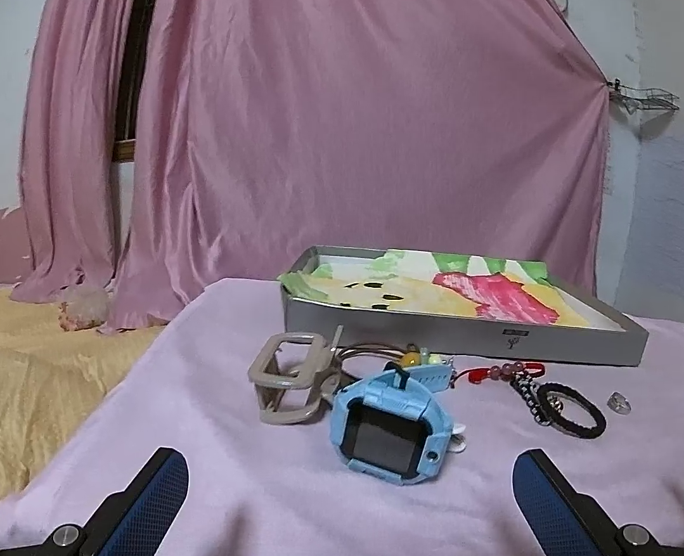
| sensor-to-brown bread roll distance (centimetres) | Not visible. |
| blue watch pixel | (x=390, y=436) |
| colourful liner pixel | (x=507, y=299) |
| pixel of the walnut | No walnut visible. |
